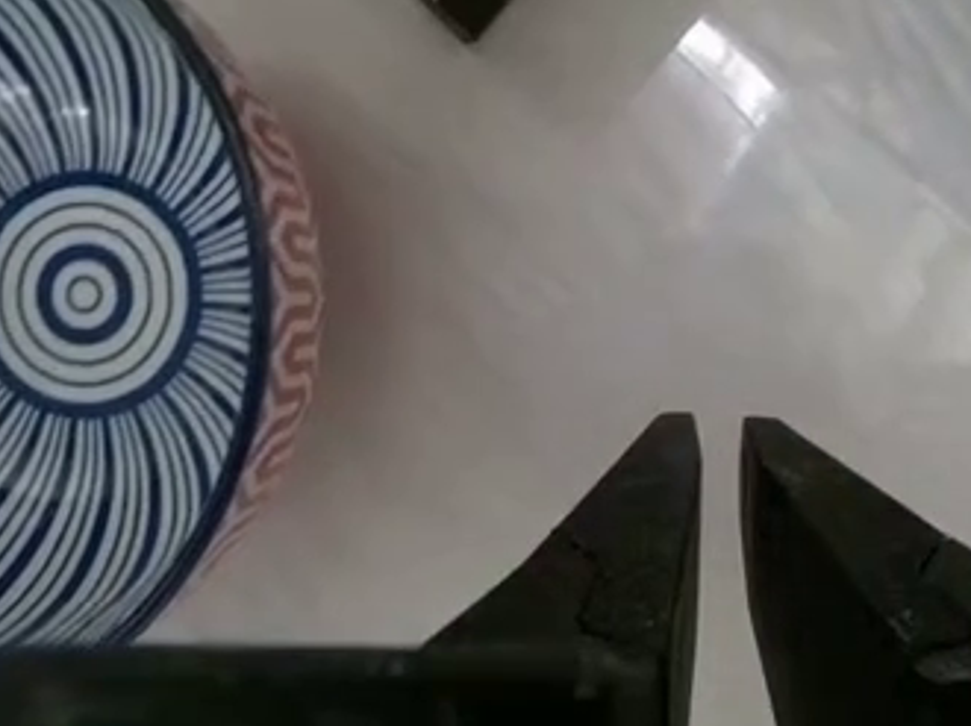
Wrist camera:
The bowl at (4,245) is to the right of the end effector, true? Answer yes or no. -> No
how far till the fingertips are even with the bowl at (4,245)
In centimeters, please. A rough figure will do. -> 8 centimeters or so.
